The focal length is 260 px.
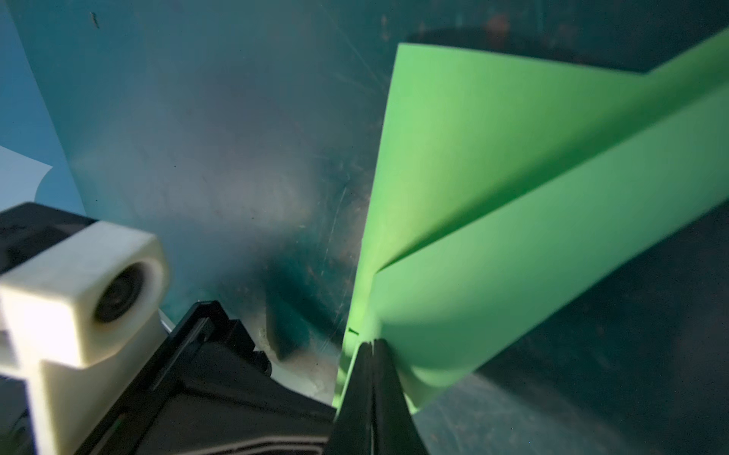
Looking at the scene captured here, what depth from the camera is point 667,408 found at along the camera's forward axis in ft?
0.206

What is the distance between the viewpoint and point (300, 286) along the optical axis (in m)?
0.139

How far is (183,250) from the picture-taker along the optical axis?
0.231 meters

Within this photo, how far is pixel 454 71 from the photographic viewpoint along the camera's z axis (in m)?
0.067

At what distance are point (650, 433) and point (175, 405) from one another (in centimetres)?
15.5

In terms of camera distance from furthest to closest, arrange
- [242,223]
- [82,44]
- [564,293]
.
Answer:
[82,44] → [242,223] → [564,293]

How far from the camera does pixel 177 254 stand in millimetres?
244

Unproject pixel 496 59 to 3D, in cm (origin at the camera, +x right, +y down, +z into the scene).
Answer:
(3.1, -3.4, 6.1)

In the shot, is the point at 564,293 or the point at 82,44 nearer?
the point at 564,293

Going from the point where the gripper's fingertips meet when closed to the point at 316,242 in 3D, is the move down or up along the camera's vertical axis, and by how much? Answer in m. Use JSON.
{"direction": "up", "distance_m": 0.037}

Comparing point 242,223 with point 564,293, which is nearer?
point 564,293

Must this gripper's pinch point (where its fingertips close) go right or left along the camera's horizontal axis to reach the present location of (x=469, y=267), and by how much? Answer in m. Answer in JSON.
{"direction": "right", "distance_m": 0.032}

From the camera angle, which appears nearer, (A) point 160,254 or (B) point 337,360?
(A) point 160,254

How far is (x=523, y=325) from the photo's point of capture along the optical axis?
0.074 m

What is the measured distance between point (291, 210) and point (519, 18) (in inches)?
4.14

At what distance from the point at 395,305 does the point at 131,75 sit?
0.242 meters

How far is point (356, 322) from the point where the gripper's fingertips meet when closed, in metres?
0.023

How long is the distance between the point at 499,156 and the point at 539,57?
2.1 centimetres

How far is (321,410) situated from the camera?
0.356 feet

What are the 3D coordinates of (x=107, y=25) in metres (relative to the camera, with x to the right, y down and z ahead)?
(-0.190, -0.129, 0.187)

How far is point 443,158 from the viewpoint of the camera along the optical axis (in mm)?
74

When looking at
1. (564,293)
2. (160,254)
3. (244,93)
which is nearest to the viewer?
(564,293)

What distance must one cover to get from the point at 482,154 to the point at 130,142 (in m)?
0.296

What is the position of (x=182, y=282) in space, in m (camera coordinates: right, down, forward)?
(-0.187, 0.068, 0.260)

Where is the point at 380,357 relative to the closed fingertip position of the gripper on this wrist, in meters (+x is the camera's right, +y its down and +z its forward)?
(0.006, -0.007, -0.013)

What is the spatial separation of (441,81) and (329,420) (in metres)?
0.127

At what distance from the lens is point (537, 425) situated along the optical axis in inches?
3.29
